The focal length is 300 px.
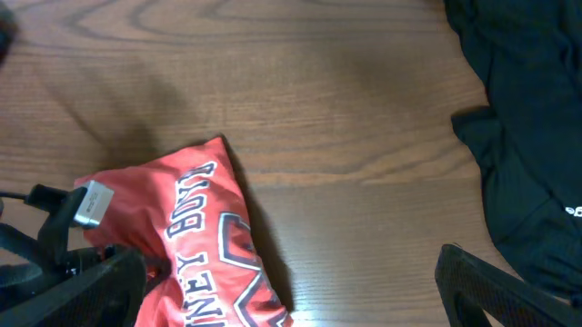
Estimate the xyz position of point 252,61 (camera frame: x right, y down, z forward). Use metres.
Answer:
(-0.048, -0.134, 0.391)

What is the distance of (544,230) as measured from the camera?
1.082ft

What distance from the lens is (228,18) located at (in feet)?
1.313

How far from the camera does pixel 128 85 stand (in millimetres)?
398

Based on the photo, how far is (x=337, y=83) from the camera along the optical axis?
380mm

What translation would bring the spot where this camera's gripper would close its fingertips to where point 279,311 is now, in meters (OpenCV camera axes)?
(-0.009, 0.124, 0.219)

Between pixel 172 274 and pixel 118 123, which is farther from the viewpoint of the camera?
pixel 118 123

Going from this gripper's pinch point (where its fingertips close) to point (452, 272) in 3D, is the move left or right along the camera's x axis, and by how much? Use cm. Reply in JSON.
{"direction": "right", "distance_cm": 4.9}

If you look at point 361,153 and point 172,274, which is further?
point 361,153

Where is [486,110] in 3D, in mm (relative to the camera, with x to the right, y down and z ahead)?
(242, -63, 356)

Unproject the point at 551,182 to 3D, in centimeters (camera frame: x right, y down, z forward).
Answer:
(29.2, 2.2, 32.5)

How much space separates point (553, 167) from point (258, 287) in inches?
13.80

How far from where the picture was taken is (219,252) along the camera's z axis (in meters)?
0.315

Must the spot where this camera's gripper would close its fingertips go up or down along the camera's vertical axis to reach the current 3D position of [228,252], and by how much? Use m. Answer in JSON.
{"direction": "down", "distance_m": 0.062}

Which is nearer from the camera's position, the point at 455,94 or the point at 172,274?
the point at 172,274

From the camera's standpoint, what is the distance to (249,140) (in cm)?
37.9

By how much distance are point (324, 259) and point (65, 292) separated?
31.8 centimetres

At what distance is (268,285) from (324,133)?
0.625 ft

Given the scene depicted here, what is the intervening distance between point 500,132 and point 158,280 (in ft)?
1.383

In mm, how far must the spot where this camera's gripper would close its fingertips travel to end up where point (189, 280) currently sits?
262

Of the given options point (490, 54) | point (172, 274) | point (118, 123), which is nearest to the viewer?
point (172, 274)

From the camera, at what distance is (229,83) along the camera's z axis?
389mm

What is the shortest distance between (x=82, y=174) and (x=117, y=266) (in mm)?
381

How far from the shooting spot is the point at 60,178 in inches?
15.30

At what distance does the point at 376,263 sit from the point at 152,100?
35.5 cm

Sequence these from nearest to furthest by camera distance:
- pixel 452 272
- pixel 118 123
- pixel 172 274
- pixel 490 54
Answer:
pixel 452 272 < pixel 172 274 < pixel 490 54 < pixel 118 123

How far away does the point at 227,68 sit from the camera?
392mm
